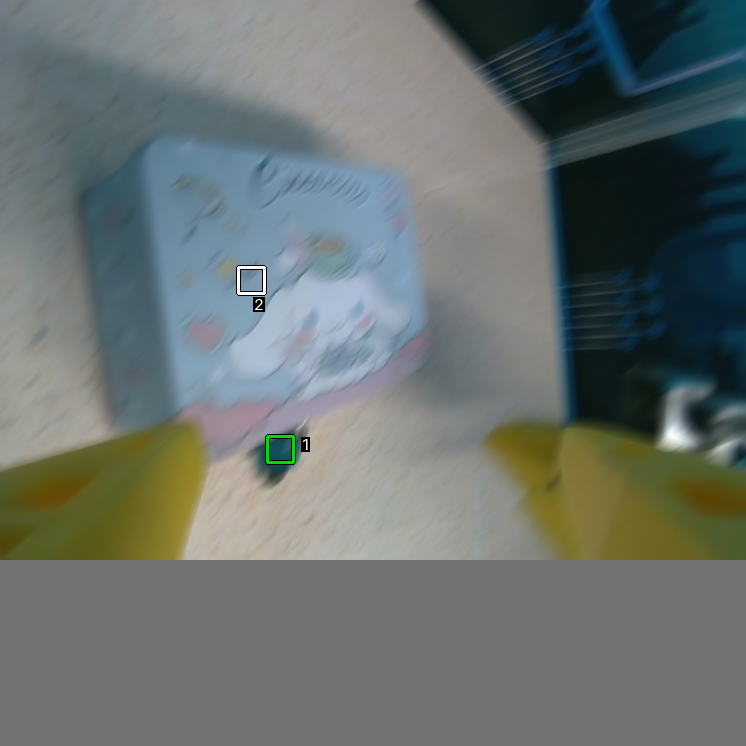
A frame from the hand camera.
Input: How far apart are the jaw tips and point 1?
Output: 192 mm in a straight line.
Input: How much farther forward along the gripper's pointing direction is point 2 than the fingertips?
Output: Around 107 mm forward.
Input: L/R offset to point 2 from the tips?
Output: Roughly 56 mm to the left for point 2.
